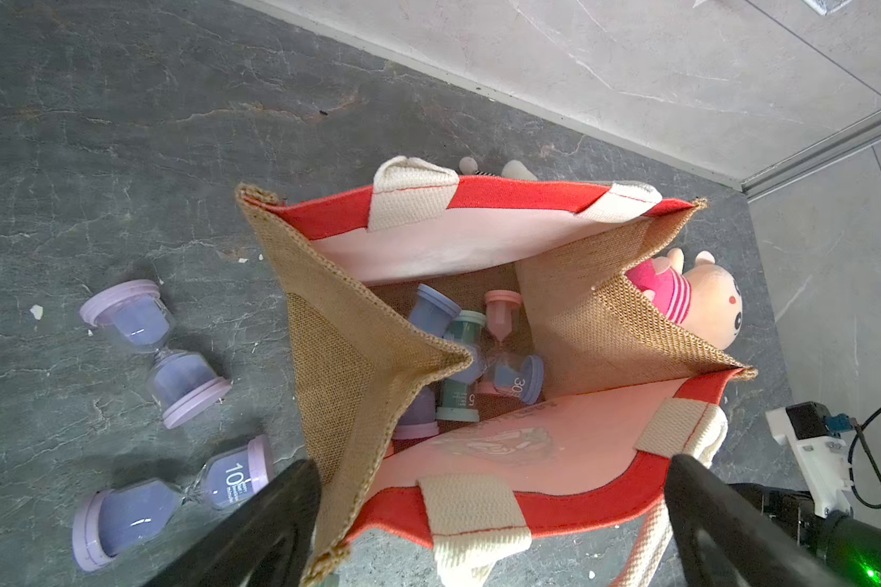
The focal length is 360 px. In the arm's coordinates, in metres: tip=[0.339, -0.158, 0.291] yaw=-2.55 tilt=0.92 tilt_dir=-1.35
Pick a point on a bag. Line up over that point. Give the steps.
Bag: at (559, 467)
Going straight down, the gripper lands at: (365, 442)
Error right in the image ≈ 0.079 m
Error up in the image ≈ -0.006 m
Image right, in the arm's axes = (cos(yaw), sin(yaw)) = (cos(-2.55), sin(-2.55)) = (-0.830, -0.558)
Image up, in the arm's axes = (-sin(yaw), cos(yaw)) = (0.558, -0.830)
Move = error right * image right + error up * image up = 0.079 * (-0.830, -0.558) + (-0.006) * (0.558, -0.830) = (-0.069, -0.039) m
Goal = tip + move = (0.339, -0.158) + (-0.069, -0.039) = (0.270, -0.197) m
Length of the move = sqrt((-0.069)^2 + (-0.039)^2) = 0.079 m
Lined up already (within 0.02 m)? 0.079 >= 0.02, so no
